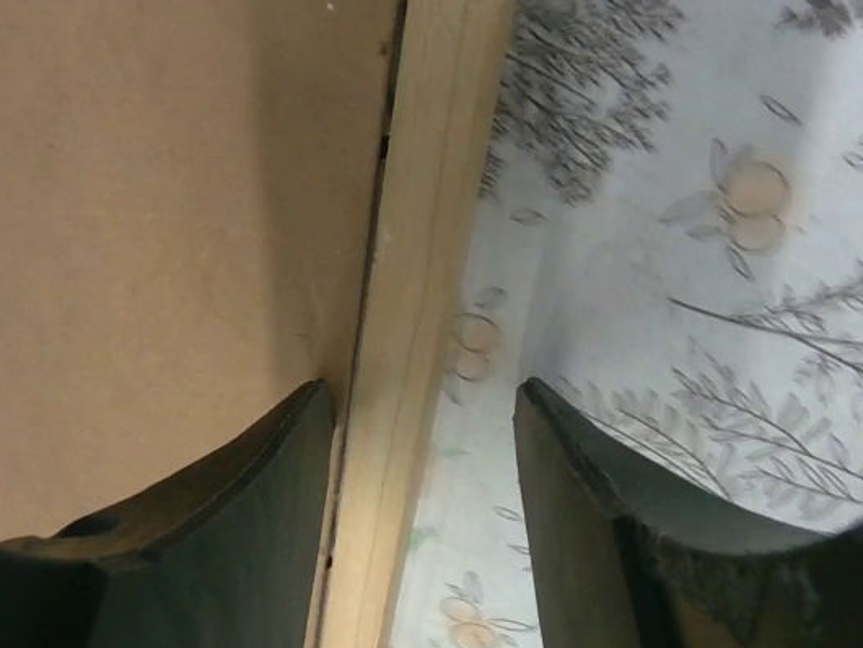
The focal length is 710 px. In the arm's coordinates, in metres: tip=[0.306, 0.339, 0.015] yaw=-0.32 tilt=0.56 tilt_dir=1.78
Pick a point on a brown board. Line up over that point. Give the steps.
Brown board: pixel (56, 96)
Where the gripper would land: (424, 389)
Gap right in the picture ~ -0.078 m
Gap up in the picture ~ 0.060 m
Picture right, in the arm's axes = (cos(yaw), sin(yaw)) = (cos(-0.32), sin(-0.32)) = (0.949, -0.315)
Picture up, in the arm's axes = (-sin(yaw), cos(yaw)) = (0.315, 0.949)
Move = gap right * picture right + gap up * picture up = -0.078 * (0.949, -0.315) + 0.060 * (0.315, 0.949) = (-0.055, 0.082) m
Target = tip + move = (0.306, 0.339) + (-0.055, 0.082) = (0.251, 0.421) m
Length of the move = sqrt((-0.055)**2 + 0.082**2) = 0.099 m
Lined up already (within 0.02 m)? 0.099 >= 0.02, so no
